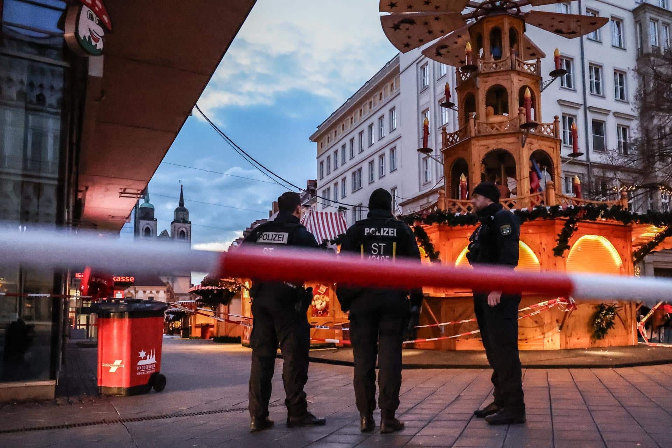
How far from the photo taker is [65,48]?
25.3ft

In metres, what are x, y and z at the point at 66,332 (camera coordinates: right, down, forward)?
(-5.78, 2.32, 12.68)

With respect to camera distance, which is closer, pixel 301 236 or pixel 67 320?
pixel 301 236

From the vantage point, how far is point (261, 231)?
539 cm

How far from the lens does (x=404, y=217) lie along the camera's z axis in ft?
51.3

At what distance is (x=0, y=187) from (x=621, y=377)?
9.05 metres

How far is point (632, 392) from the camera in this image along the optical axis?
7.36 m

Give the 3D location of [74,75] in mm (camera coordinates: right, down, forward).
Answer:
(-3640, -2070, 8242)

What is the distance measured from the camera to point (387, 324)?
16.6 feet

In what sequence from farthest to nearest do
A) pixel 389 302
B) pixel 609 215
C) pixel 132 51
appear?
pixel 609 215, pixel 132 51, pixel 389 302

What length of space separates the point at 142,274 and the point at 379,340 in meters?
3.41

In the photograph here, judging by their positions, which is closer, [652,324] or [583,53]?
[652,324]

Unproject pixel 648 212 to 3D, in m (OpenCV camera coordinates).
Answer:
(7.84, -0.29, 14.84)

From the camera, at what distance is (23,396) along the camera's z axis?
692 cm

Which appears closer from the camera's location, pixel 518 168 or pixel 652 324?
pixel 518 168

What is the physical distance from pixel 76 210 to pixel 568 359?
575 inches

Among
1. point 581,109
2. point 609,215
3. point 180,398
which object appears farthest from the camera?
point 581,109

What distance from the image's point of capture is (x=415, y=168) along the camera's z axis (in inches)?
1587

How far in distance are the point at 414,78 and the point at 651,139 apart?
2116 centimetres

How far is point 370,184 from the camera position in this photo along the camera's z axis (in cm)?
4847

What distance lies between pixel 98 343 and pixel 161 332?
0.84 meters

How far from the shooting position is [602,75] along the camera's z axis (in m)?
36.4

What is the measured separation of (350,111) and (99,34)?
47.1 meters
